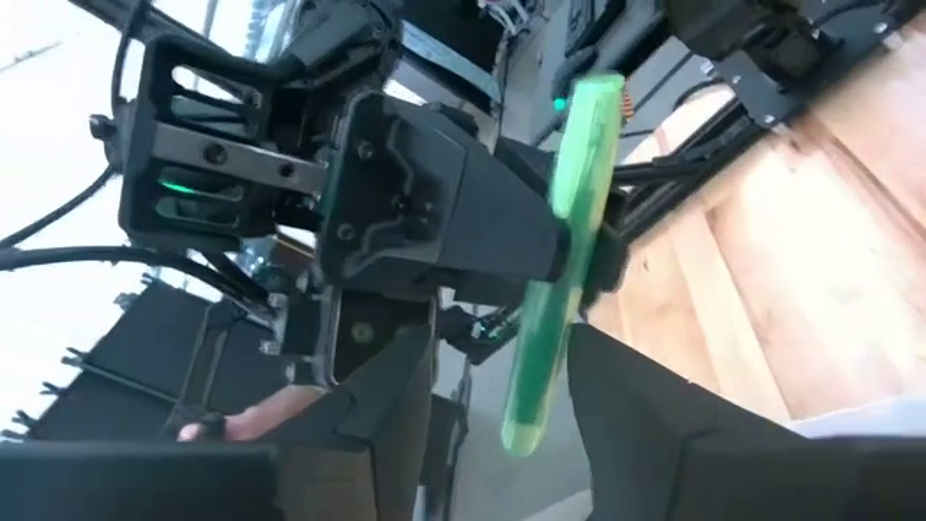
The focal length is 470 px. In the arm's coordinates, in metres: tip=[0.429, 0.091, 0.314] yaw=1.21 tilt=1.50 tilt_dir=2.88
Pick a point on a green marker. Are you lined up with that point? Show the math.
Green marker: pixel (580, 185)
Where the gripper would land if it went straight down: below the image
Offset right in the image ≈ 0.039 m
Offset up in the image ≈ 0.005 m
Image right, in the arm's axes = (cos(yaw), sin(yaw)) = (cos(1.21), sin(1.21)) = (0.353, 0.936)
Image up, in the arm's axes = (-sin(yaw), cos(yaw)) = (-0.936, 0.353)
Move = offset right × image right + offset up × image up = 0.039 × (0.353, 0.936) + 0.005 × (-0.936, 0.353) = (0.009, 0.038) m
Target = tip + move = (0.429, 0.091) + (0.009, 0.038) = (0.438, 0.129) m
Distance to move = √(0.009² + 0.038²) = 0.039 m
Lined up (within 0.02 m)? 0.039 ≥ 0.02, so no
